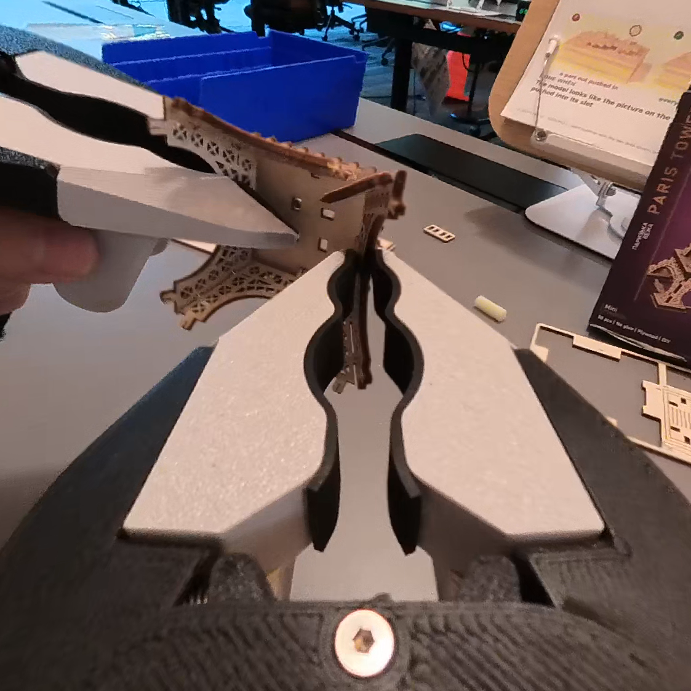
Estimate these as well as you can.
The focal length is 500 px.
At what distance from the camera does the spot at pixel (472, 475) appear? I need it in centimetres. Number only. 7.2
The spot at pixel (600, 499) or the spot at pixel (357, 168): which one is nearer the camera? spot at pixel (600, 499)
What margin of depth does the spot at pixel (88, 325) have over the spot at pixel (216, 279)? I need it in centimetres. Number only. 19.3
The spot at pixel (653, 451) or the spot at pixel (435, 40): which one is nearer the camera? spot at pixel (653, 451)
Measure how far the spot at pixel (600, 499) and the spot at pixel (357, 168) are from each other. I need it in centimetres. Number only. 10.1
